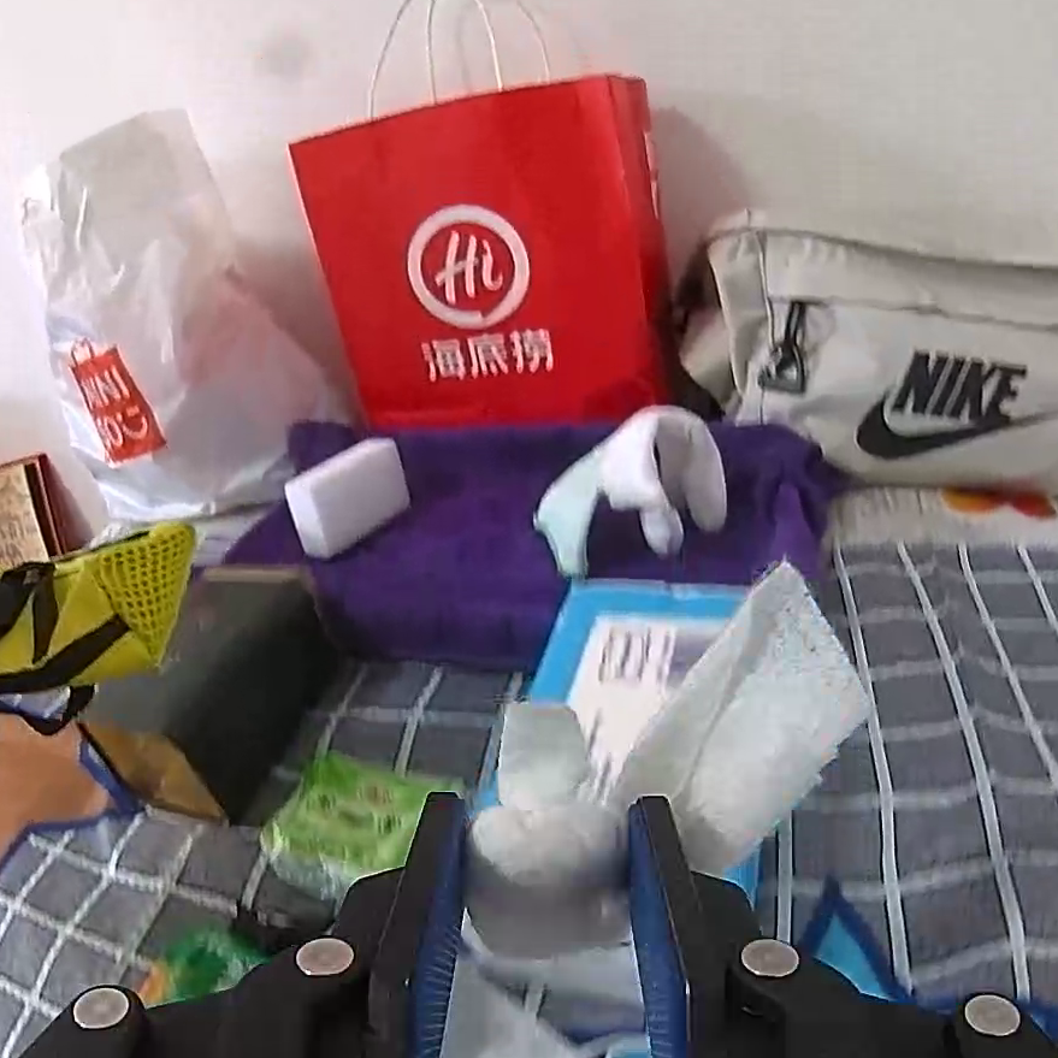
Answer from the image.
[request] Scanning sideways across the image, starting from which edge, left or right, would the grey Nike bag near [929, 371] turn up sooner? Answer in JSON.
[reply] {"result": "right"}
[request] For the grey Nike bag near [929, 371] to be kept by the crop, which half of the frame should be trimmed off, left or right? Answer in JSON.
[reply] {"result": "left"}
